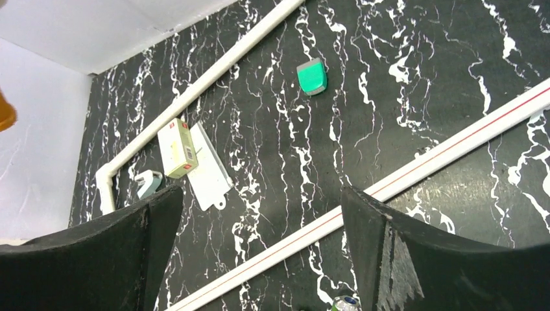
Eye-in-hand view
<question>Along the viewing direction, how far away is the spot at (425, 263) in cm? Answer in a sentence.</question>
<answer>It's about 7 cm away.</answer>
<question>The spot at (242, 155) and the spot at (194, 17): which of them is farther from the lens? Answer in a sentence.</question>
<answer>I think the spot at (194, 17).</answer>
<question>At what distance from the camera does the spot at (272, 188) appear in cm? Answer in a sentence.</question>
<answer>The depth is 46 cm.</answer>
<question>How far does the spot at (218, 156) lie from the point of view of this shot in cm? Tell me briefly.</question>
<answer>53 cm from the camera.</answer>
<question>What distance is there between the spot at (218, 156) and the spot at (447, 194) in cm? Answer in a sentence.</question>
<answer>They're about 38 cm apart.</answer>
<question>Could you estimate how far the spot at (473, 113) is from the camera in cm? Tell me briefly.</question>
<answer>Estimated at 35 cm.</answer>
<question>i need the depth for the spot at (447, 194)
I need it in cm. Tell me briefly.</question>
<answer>34 cm from the camera.</answer>
